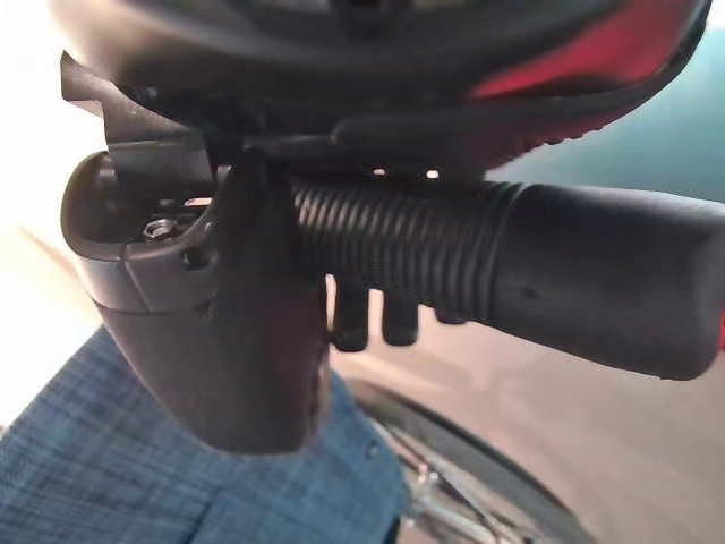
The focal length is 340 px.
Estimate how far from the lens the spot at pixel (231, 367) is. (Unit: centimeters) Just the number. 7.6
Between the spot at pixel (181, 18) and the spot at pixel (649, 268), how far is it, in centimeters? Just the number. 8.7
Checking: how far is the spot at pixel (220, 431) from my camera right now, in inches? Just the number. 3.6
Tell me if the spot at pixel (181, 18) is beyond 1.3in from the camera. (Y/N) Y.
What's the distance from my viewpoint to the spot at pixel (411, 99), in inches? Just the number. 2.4
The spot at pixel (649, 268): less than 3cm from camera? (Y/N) N.
